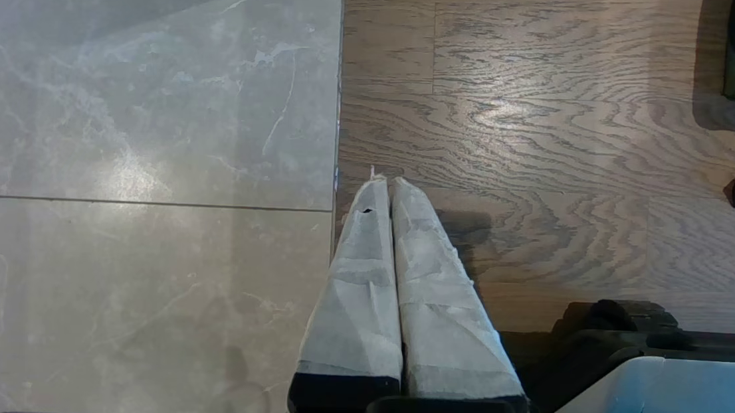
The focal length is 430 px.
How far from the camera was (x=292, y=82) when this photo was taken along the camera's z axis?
602 mm

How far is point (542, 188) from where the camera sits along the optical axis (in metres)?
0.606

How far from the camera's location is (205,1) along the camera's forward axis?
60.2cm

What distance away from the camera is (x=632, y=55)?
606 mm

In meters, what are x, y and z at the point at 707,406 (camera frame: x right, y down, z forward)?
(0.277, 0.163, 0.354)

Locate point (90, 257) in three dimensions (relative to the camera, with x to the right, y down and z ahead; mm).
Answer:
(-400, 73, 594)

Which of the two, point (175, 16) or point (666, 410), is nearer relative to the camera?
point (666, 410)

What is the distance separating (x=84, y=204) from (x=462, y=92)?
22.19 inches

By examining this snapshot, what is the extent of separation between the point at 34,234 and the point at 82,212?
82 mm

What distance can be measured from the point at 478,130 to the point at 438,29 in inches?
6.01

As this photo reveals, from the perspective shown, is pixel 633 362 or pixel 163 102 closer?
pixel 633 362

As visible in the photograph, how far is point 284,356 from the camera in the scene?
1.950 ft

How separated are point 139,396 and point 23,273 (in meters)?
0.249

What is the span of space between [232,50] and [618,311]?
610 mm

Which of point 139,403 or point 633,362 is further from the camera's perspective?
point 139,403

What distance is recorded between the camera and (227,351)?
59.3cm

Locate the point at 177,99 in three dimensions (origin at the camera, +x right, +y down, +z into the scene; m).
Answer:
(-0.271, -0.153, 0.598)

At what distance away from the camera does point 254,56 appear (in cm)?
60.2

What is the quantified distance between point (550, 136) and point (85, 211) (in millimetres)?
670

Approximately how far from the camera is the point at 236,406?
59.7cm

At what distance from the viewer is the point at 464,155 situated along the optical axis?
605 mm
